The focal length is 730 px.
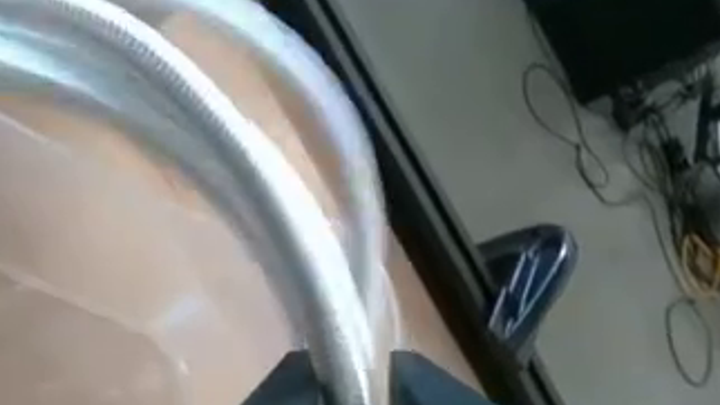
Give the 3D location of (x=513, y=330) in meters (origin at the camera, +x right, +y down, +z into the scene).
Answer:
(0.063, 0.053, 0.305)

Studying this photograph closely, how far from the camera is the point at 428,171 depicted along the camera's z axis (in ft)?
1.069

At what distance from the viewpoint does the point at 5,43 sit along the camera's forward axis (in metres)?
0.103

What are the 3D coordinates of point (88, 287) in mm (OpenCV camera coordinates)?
(-79, 24, 204)

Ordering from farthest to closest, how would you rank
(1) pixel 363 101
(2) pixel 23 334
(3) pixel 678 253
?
1. (3) pixel 678 253
2. (1) pixel 363 101
3. (2) pixel 23 334

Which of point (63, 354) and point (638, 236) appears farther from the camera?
point (638, 236)

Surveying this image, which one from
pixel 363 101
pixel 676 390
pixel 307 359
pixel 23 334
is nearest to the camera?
pixel 307 359

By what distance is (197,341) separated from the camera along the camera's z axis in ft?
0.736

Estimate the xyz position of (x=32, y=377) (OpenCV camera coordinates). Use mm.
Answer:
(-87, 46, 184)

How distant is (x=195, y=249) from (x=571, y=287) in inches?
85.05

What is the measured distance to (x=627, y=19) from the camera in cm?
255.6

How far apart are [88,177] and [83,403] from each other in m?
0.067

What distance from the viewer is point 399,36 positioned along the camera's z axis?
2085mm

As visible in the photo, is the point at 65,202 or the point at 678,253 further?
the point at 678,253

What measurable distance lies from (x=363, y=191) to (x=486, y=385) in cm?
18.4

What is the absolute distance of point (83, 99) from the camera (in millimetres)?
102

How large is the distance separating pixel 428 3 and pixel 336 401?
88.43 inches

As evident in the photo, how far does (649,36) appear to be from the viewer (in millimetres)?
2545

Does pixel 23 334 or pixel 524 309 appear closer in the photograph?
pixel 23 334

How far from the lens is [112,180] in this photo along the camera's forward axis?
221 mm

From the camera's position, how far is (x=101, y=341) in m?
0.202

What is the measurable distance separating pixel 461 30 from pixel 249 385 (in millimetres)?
2203

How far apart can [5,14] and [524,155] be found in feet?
7.568
